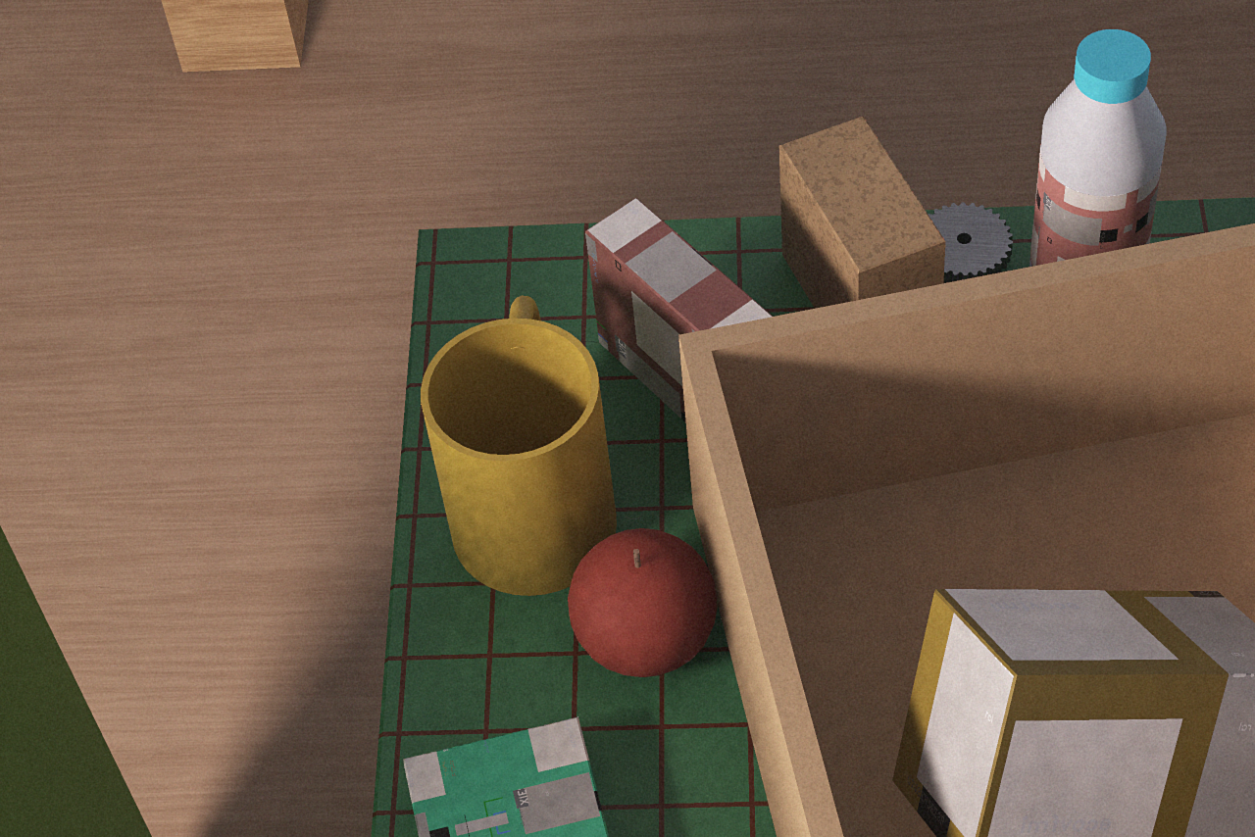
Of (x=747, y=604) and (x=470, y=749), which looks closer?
(x=747, y=604)

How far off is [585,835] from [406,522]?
0.186 meters

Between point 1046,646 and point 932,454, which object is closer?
point 1046,646

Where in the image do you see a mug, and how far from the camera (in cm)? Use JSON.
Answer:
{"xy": [518, 410], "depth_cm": 105.3}

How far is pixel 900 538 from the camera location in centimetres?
104.5

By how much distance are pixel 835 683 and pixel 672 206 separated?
46.82 inches

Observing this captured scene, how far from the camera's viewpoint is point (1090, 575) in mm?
1027

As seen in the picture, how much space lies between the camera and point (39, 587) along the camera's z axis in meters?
1.963

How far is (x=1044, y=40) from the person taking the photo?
2245mm

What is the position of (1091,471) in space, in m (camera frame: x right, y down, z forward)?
(0.199, 0.023, 1.059)

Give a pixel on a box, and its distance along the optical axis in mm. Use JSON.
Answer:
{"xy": [853, 219], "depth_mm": 1057}

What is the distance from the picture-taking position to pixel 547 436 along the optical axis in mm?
1068

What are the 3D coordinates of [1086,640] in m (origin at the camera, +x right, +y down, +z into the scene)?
(0.159, 0.077, 0.853)

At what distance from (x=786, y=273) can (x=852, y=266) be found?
0.098 meters

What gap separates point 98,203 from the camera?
7.236ft

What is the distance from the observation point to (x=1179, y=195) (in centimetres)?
212.4

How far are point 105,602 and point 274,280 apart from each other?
34.1 cm

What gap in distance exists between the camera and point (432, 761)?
97.3 centimetres

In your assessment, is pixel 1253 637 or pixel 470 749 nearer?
pixel 1253 637
